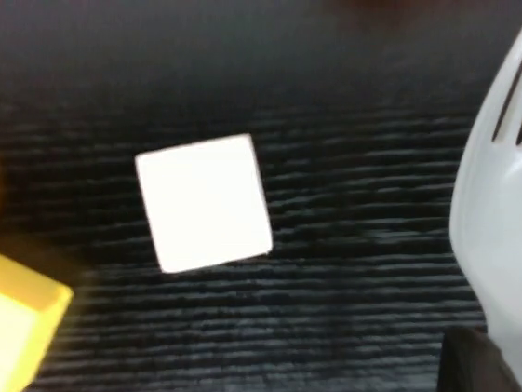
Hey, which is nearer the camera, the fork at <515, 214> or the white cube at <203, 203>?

The fork

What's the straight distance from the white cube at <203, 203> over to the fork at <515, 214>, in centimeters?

Approximately 9.4 centimeters

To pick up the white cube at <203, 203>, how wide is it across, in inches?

Approximately 1.5 inches

